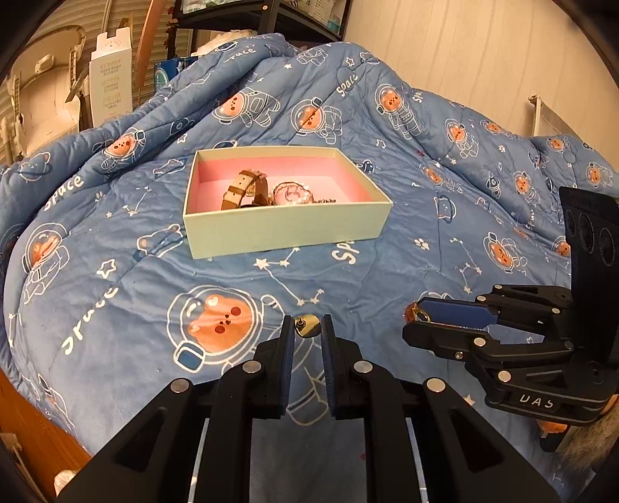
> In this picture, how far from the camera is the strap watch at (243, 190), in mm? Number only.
198
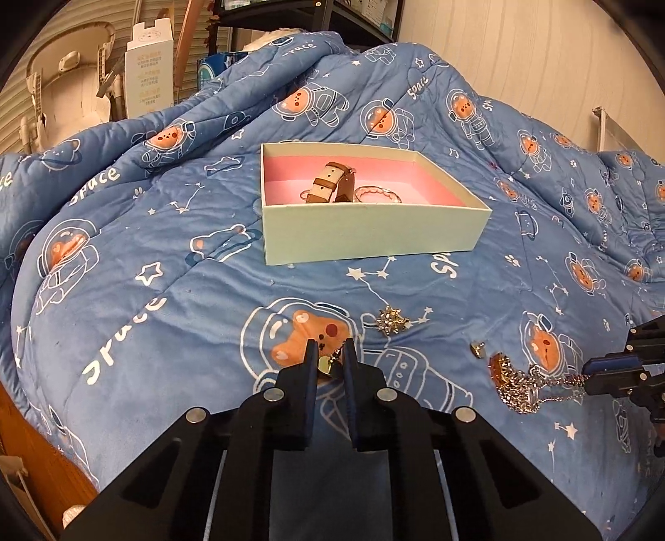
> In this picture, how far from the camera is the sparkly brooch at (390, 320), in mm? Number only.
155
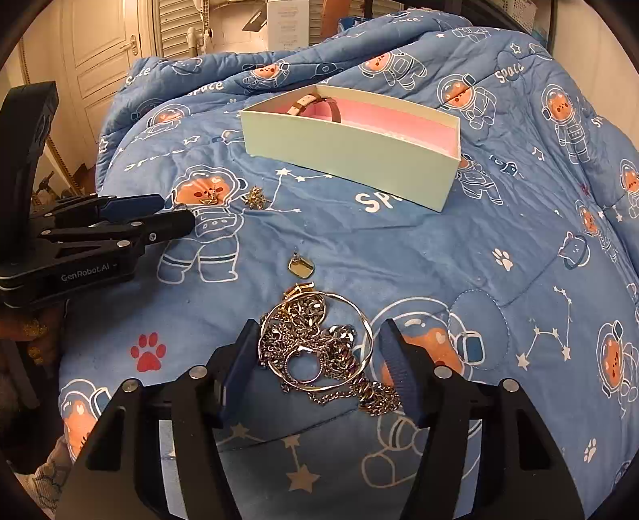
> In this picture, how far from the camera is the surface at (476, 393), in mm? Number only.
63
